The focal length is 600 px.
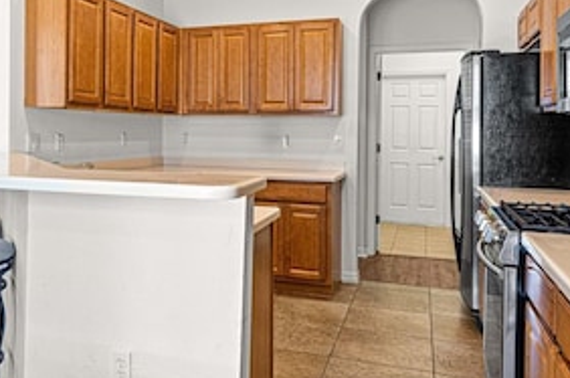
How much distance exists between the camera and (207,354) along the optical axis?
1965mm

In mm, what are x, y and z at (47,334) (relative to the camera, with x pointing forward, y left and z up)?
(2102, 846, -517)

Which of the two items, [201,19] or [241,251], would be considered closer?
[241,251]

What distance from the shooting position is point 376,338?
3.88 metres

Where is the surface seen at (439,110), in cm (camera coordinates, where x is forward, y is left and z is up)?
(788, -186, 101)

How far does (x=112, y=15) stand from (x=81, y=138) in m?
0.93

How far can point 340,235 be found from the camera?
515 centimetres

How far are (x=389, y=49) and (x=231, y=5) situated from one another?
1.61 m

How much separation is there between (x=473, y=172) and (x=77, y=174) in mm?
2666

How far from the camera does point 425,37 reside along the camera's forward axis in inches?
232

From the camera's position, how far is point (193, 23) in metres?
5.48

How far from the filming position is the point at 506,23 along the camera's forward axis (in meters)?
4.85

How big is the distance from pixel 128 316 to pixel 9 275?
2.47 feet

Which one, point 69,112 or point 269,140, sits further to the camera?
point 269,140

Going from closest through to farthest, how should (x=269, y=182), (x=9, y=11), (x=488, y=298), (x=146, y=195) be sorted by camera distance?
(x=146, y=195)
(x=488, y=298)
(x=9, y=11)
(x=269, y=182)

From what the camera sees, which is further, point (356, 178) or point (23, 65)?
point (356, 178)

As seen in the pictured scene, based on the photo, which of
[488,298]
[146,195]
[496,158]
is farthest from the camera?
[496,158]

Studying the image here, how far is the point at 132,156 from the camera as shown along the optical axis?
16.8 feet

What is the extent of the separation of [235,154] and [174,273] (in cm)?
365

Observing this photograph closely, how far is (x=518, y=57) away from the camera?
3.77 meters

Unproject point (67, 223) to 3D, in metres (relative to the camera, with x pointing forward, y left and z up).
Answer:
(2.04, 0.76, -0.12)

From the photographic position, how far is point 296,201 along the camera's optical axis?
4.75 metres

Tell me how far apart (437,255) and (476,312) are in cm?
240
